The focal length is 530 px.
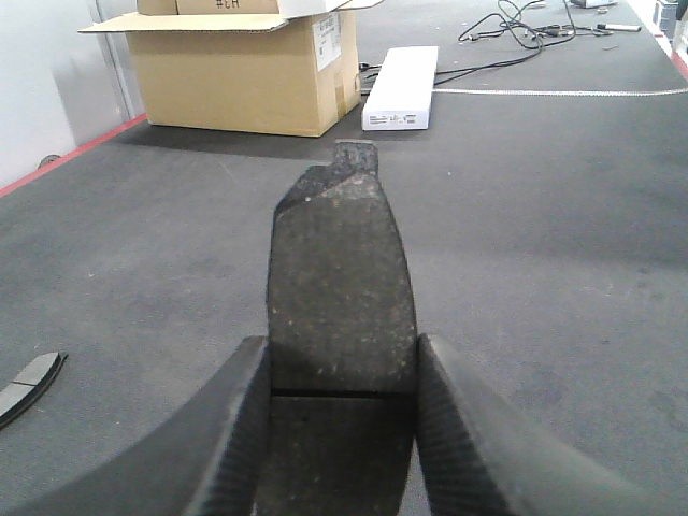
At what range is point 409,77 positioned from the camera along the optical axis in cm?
128.6

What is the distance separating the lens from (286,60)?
1.07 meters

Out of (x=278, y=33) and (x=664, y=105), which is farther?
(x=664, y=105)

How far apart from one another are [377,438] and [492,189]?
800mm

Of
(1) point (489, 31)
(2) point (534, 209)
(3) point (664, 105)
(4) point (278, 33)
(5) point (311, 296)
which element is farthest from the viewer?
(1) point (489, 31)

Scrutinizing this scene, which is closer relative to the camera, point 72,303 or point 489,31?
point 72,303

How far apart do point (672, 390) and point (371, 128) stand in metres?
0.79

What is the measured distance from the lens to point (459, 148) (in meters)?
1.02

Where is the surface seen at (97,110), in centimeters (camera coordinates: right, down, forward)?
(-59.0, -31.6, 129.1)

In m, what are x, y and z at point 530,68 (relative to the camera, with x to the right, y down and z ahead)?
(0.514, -0.472, 1.461)

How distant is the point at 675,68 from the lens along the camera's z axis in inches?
52.59

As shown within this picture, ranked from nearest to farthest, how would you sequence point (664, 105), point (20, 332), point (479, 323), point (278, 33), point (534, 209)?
point (479, 323)
point (20, 332)
point (534, 209)
point (278, 33)
point (664, 105)

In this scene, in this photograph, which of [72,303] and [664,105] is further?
[664,105]

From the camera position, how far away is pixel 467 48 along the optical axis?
5.639 feet

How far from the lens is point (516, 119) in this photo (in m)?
1.13

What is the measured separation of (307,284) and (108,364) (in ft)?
1.78

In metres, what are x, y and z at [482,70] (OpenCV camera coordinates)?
(0.388, -0.474, 1.482)

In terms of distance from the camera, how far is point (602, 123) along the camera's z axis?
1.07m

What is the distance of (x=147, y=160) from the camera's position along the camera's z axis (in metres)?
1.11

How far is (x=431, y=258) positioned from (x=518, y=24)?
1484 mm

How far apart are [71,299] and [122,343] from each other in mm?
138

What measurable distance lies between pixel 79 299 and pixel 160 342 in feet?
0.55

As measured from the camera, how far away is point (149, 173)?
3.444 ft
